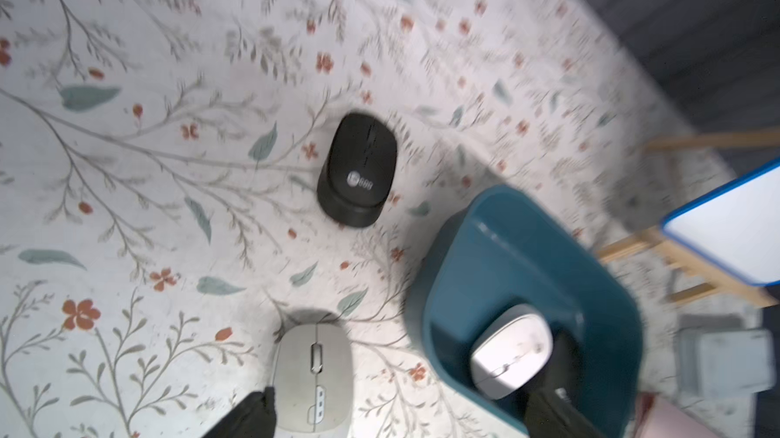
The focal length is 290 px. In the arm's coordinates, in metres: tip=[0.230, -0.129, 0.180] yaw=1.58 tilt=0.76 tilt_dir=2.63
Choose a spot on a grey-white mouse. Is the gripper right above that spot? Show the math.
Grey-white mouse: pixel (314, 362)
Where the gripper would land: (319, 342)
Gap right in the picture: about -0.004 m
Gap up in the picture: about -0.012 m
Picture right, in the arm's axes = (cos(yaw), sin(yaw)) = (cos(1.58), sin(1.58)) = (-0.009, 1.000)
Picture up, in the arm's axes = (-sin(yaw), cos(yaw)) = (-1.000, -0.009)
Move = gap right * picture right + gap up * picture up = -0.004 * (-0.009, 1.000) + (-0.012) * (-1.000, -0.009) = (0.012, -0.004) m
Goal = tip + move = (0.230, -0.129) + (0.012, -0.004) = (0.242, -0.133) m
Distance to move = sqrt(0.012^2 + (-0.004)^2) = 0.013 m
Lined up (within 0.02 m)? 0.013 < 0.02, so yes
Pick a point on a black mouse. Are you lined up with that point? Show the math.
Black mouse: pixel (358, 171)
Where the gripper would land: (319, 342)
Gap right in the picture: about 0.023 m
Gap up in the picture: about 0.124 m
Picture right, in the arm's axes = (cos(yaw), sin(yaw)) = (cos(1.58), sin(1.58)) = (-0.009, 1.000)
Picture up, in the arm's axes = (-sin(yaw), cos(yaw)) = (-1.000, -0.009)
Move = gap right * picture right + gap up * picture up = 0.023 * (-0.009, 1.000) + 0.124 * (-1.000, -0.009) = (-0.124, 0.022) m
Goal = tip + move = (0.230, -0.129) + (-0.124, 0.022) = (0.106, -0.107) m
Distance to move = sqrt((-0.124)^2 + 0.022^2) = 0.126 m
Lined up (within 0.02 m)? 0.126 >= 0.02, so no
